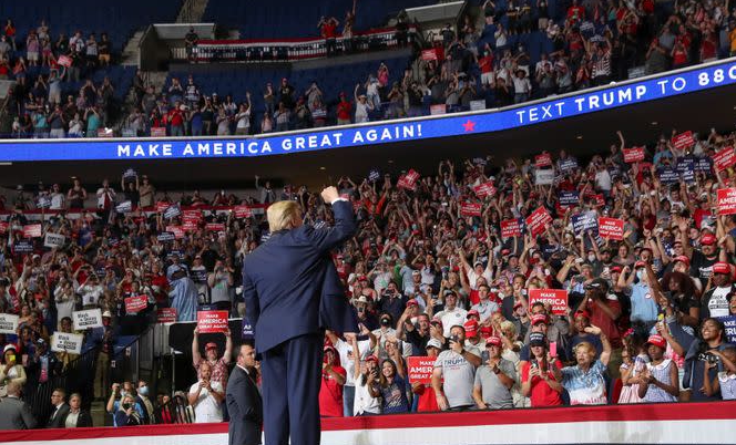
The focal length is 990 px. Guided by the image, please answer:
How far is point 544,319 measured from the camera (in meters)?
10.4

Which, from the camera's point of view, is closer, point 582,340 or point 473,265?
point 582,340

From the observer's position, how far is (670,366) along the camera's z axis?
28.7 ft

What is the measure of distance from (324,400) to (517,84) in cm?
1402

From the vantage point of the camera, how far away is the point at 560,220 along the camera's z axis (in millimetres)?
16815

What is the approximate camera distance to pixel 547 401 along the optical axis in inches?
358

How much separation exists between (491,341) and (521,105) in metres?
13.7

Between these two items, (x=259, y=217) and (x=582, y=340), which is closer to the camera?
(x=582, y=340)

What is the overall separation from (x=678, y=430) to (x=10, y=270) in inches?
721

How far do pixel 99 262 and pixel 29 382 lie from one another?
6830 mm

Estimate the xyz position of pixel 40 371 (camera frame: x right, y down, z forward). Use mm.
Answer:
(-5263, 2397, 15984)

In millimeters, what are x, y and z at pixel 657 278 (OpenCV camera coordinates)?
(3421, 660, 11611)

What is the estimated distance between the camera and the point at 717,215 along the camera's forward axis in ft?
39.7

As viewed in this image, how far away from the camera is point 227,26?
34.7 meters

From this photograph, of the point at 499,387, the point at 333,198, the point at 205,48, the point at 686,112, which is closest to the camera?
the point at 333,198

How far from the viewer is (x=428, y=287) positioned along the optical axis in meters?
15.7

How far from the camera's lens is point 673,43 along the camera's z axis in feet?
67.7

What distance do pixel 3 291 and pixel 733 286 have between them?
1467 cm

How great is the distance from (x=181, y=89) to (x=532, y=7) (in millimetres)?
10546

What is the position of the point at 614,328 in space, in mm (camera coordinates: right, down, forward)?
(2792, 1198, 11138)

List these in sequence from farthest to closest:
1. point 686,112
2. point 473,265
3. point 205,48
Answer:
point 205,48
point 686,112
point 473,265

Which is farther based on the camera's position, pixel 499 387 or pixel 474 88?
pixel 474 88

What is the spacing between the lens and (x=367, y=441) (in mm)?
8143
